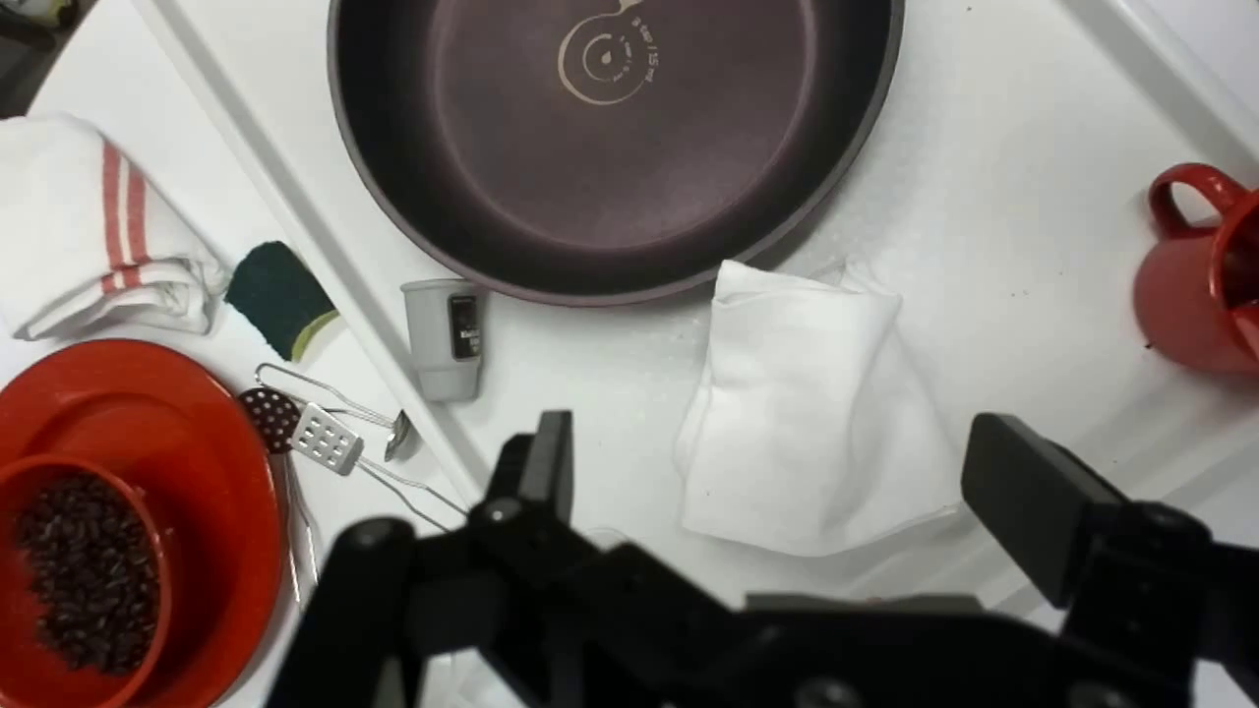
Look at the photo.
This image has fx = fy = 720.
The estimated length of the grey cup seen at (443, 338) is 7 centimetres.
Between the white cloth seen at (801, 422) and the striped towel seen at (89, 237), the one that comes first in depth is the white cloth.
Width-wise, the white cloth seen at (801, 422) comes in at 13 centimetres.
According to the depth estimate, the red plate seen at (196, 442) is 49 centimetres from the camera.
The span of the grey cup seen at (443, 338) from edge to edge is 4 centimetres.
